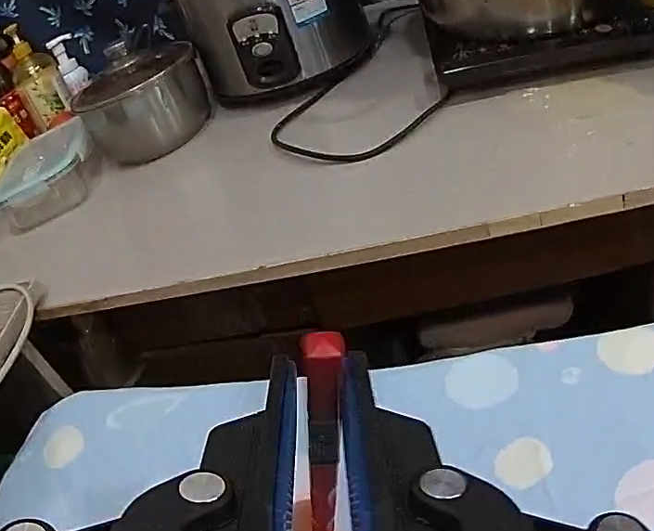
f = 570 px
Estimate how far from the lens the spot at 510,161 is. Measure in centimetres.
Around 49.2 cm.

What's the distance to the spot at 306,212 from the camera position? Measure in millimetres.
Its depth is about 530 mm.

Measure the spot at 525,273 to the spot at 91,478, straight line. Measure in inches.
18.9 in

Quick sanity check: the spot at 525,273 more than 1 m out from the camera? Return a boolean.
False

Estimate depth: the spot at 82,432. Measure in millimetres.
I'd estimate 454 mm.

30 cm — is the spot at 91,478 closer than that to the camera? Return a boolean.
False

